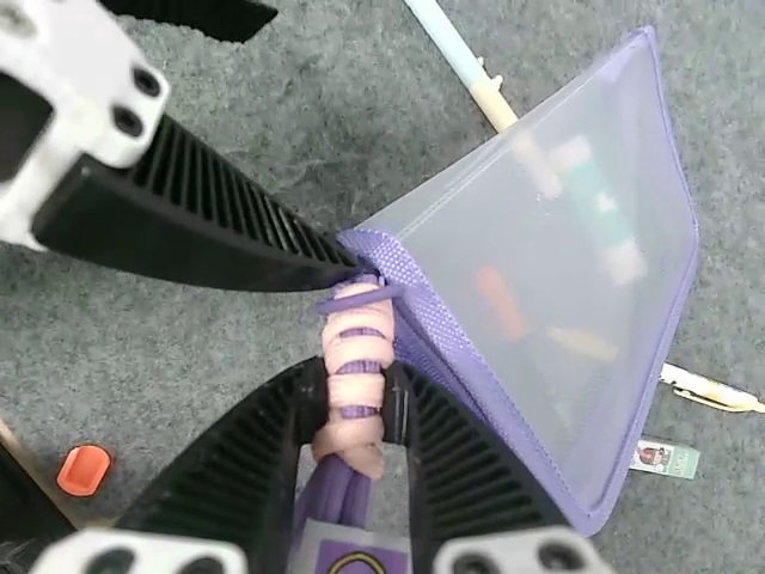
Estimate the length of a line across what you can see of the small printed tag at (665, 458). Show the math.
Actual span: about 1.6 cm
Opposite edges: (662, 475), (668, 444)
Apparent span = sqrt((668 - 662)^2 + (475 - 444)^2) = 32 px
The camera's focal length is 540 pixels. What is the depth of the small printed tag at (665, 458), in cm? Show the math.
Depth = focal length * actual span / apparent span = 540 * 1.6 / 32 = 27.0 cm
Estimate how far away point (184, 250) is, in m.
0.099
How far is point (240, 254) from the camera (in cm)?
10.4
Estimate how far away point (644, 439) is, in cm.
29.3
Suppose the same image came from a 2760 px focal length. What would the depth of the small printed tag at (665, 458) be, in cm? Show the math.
Depth = focal length * actual span / apparent span = 2760 * 1.6 / 32 = 138.0 cm
